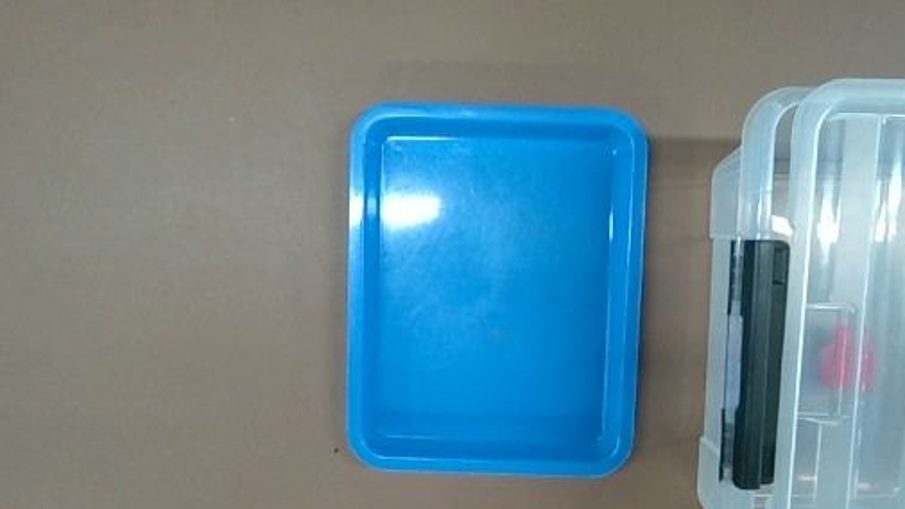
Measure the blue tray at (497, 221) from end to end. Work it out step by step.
True size ≈ 33.1 cm
Opposite edges: (489, 471), (500, 106)
Size in the image = √((500 − 489)² + (471 − 106)²) = 365 px
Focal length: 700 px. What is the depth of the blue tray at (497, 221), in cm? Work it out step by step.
Distance from the camera = focal length × true size ÷ size in the image = 700 × 33.1 ÷ 365 = 63.5 cm
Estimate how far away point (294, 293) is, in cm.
65.4
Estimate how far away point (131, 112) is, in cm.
63.6
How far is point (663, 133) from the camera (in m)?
0.64
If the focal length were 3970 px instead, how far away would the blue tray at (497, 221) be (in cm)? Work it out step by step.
Distance from the camera = focal length × true size ÷ size in the image = 3970 × 33.1 ÷ 365 = 360.0 cm
